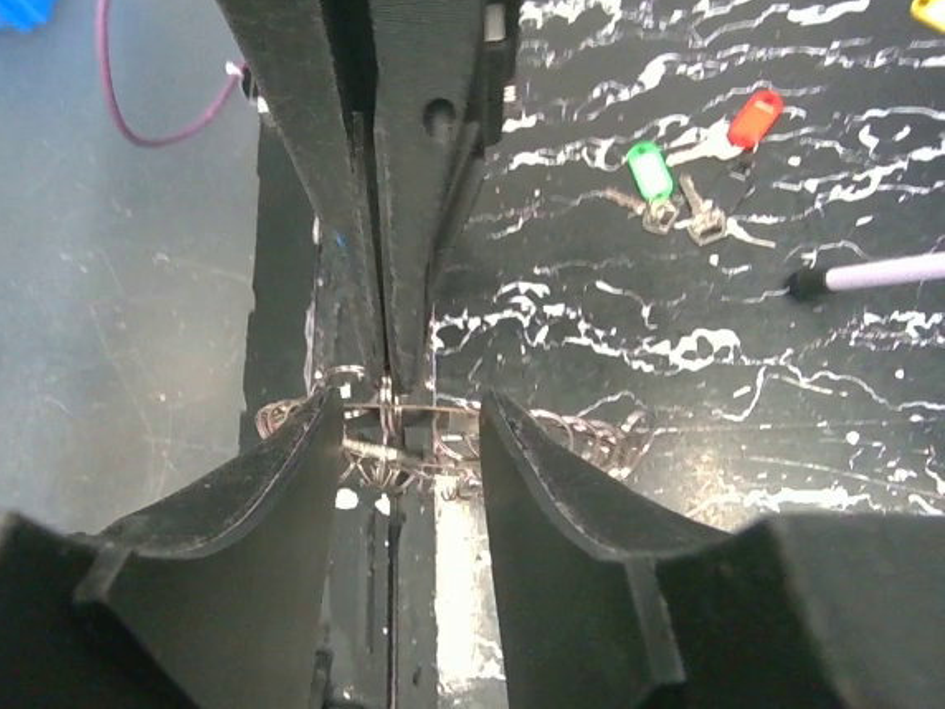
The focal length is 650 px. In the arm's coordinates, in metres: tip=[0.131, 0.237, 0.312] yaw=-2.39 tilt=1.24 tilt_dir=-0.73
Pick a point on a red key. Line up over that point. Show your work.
Red key: at (752, 123)
Spot straight below the gripper: (530, 507)
Error right in the picture ~ 0.173 m
Error up in the picture ~ 0.256 m
Picture right, in the arm's axes = (cos(yaw), sin(yaw)) = (cos(-2.39), sin(-2.39)) = (-0.731, -0.683)
Picture up, in the arm's axes = (-sin(yaw), cos(yaw)) = (0.683, -0.731)
Move = error right * picture right + error up * picture up = 0.173 * (-0.731, -0.683) + 0.256 * (0.683, -0.731) = (0.048, -0.305) m
Target = tip + move = (0.131, 0.237) + (0.048, -0.305) = (0.179, -0.068) m
Distance to move = sqrt(0.048**2 + (-0.305)**2) = 0.309 m
Lined up to begin with (within 0.02 m)? 0.309 >= 0.02, so no
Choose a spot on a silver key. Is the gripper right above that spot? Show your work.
Silver key: at (707, 225)
Spot straight below the gripper: (530, 507)
Error right in the picture ~ 0.132 m
Error up in the picture ~ 0.183 m
Picture right, in the arm's axes = (cos(yaw), sin(yaw)) = (cos(-2.39), sin(-2.39)) = (-0.731, -0.683)
Picture up, in the arm's axes = (-sin(yaw), cos(yaw)) = (0.683, -0.731)
Move = error right * picture right + error up * picture up = 0.132 * (-0.731, -0.683) + 0.183 * (0.683, -0.731) = (0.028, -0.224) m
Target = tip + move = (0.131, 0.237) + (0.028, -0.224) = (0.159, 0.013) m
Distance to move = sqrt(0.028**2 + (-0.224)**2) = 0.226 m
Lined up (within 0.02 m)? 0.226 >= 0.02, so no
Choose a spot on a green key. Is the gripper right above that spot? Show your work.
Green key: at (645, 159)
Spot straight below the gripper: (530, 507)
Error right in the picture ~ 0.098 m
Error up in the picture ~ 0.240 m
Picture right, in the arm's axes = (cos(yaw), sin(yaw)) = (cos(-2.39), sin(-2.39)) = (-0.731, -0.683)
Picture up, in the arm's axes = (-sin(yaw), cos(yaw)) = (0.683, -0.731)
Move = error right * picture right + error up * picture up = 0.098 * (-0.731, -0.683) + 0.240 * (0.683, -0.731) = (0.092, -0.242) m
Target = tip + move = (0.131, 0.237) + (0.092, -0.242) = (0.223, -0.005) m
Distance to move = sqrt(0.092**2 + (-0.242)**2) = 0.259 m
Lined up (within 0.02 m)? 0.259 >= 0.02, so no
